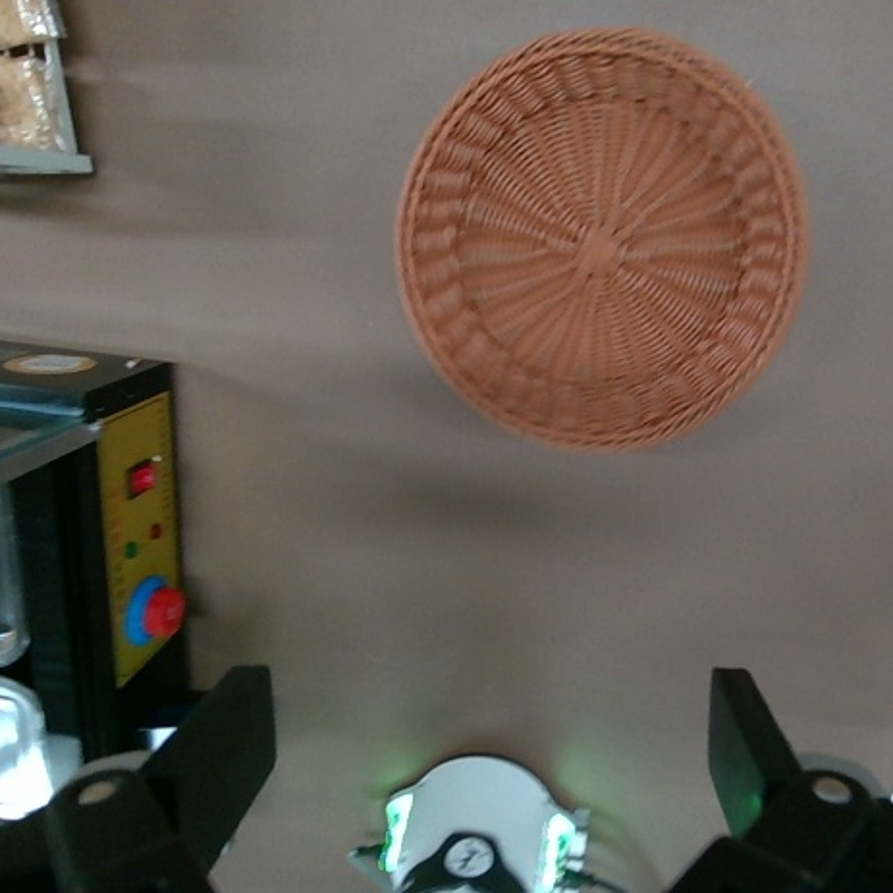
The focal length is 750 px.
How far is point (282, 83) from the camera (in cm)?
56.7
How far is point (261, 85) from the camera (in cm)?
56.9
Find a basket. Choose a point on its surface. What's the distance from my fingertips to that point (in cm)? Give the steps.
Where the fingertips would meet: at (497, 679), depth ≈ 16.3 cm
Basket: at (602, 234), depth ≈ 57.1 cm
Ahead = object depth - fingertip depth = 57.1 - 16.3 = 40.8 cm
Right of the fingertips ≈ 5.0 cm
Down from the fingertips ≈ -20.9 cm
Total distance = sqrt(ahead^2 + right^2 + down^2) = sqrt(40.8^2 + 5.0^2 + (-20.9)^2) = 46.1 cm
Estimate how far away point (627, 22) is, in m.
0.54
